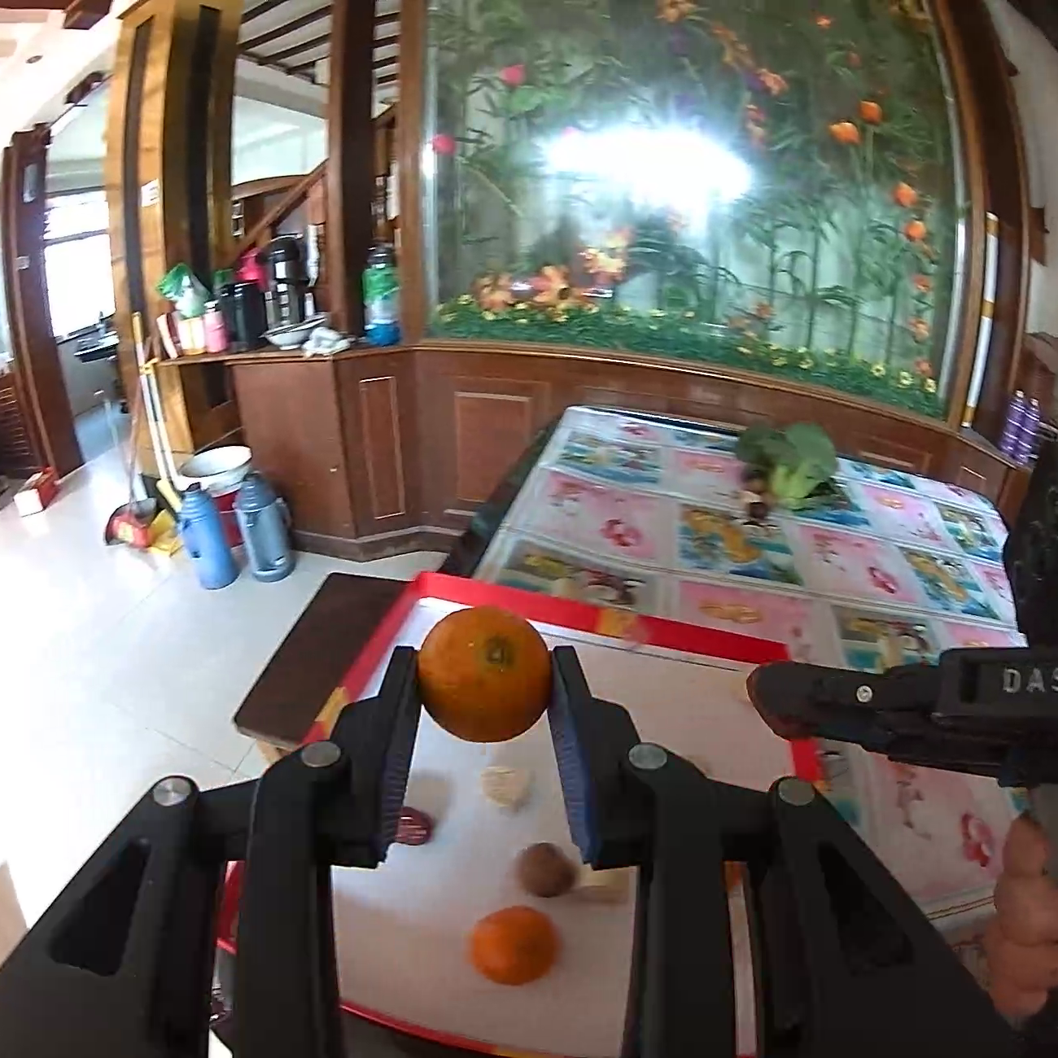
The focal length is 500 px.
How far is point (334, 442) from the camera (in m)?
1.45
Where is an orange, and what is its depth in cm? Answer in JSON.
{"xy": [483, 662], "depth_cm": 11.1}
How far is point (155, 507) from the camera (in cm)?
182.1
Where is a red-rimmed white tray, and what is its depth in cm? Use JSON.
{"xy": [406, 916], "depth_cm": 16.3}
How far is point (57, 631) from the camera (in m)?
1.27
